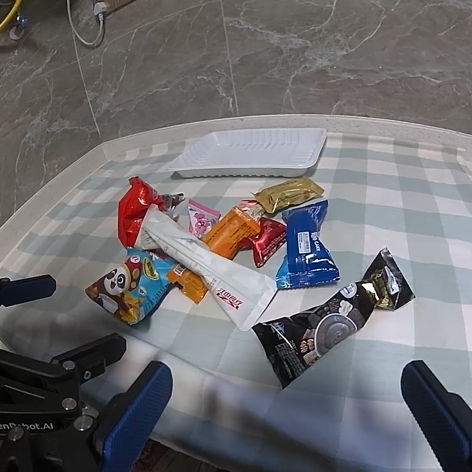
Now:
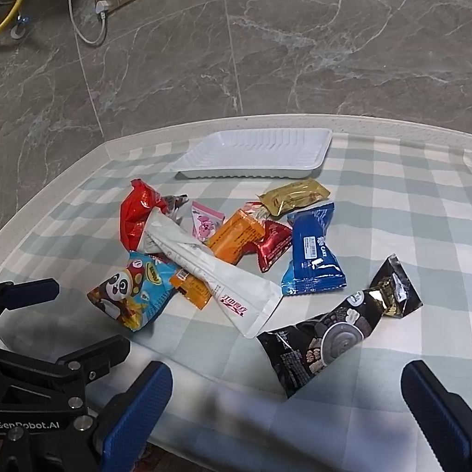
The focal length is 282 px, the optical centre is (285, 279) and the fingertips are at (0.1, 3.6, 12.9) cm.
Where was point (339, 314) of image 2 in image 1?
[332, 305]
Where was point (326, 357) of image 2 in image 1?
[320, 347]
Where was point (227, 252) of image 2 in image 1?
[223, 247]
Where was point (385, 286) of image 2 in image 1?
[377, 278]
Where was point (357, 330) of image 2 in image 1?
[351, 321]
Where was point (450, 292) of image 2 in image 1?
[442, 285]
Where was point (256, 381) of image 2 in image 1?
[252, 373]
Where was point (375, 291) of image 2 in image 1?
[368, 283]
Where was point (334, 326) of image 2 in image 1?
[327, 317]
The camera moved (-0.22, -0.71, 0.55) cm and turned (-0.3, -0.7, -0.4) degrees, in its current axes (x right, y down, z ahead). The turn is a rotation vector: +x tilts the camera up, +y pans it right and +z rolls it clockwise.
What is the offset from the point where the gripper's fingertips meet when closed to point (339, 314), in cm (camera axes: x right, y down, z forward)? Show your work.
Same point in image 1: (332, 305)
Lens distortion: small
With the camera's turn undone = (332, 305) rotated by (0.3, 0.7, 0.4) degrees = (335, 304)
Parallax in y = 304 - 314 = -10 px
Pixels from centre = 304 - 279 = 25 px
Depth = (focal length * move down - pixels from centre * move ahead) / parallax = (282 * (-0.71) - 25 * 0.55) / (-10) = (-200.22 - 13.75) / (-10) = -213.97 / (-10) = 21.4 cm
Right of the camera = (x - centre x) * depth / focal length = (339 - 285) * 21.4 / 282 = 4.1 cm
Down from the camera = (y - centre y) * depth / focal length = (314 - 279) * 21.4 / 282 = 2.7 cm
From the fingertips = (right, down, depth) - fingertips = (4.1, 2.7, 21.4) - (0.1, 3.6, 12.9) = (4.0, -0.9, 8.5) cm
Would the fingertips close on that exact spot? no
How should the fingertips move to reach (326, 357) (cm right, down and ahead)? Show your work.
Same point in image 1: (320, 347)
Lens distortion: small
With the camera's turn undone = (320, 347) rotated by (0.3, 0.7, 0.4) degrees = (323, 346)
Parallax in y = 346 - 357 = -11 px
Pixels from centre = 346 - 279 = 67 px
Depth = (focal length * move down - pixels from centre * move ahead) / parallax = (282 * (-0.71) - 67 * 0.55) / (-11) = (-200.22 - 36.85) / (-11) = -237.07 / (-11) = 21.6 cm
Right of the camera ≈ 3.2 cm
Down from the camera ≈ 6.1 cm
From the fingertips = (right, down, depth) - fingertips = (3.2, 6.1, 21.6) - (0.1, 3.6, 12.9) = (3.1, 2.5, 8.7) cm
Would the fingertips close on that exact spot? no
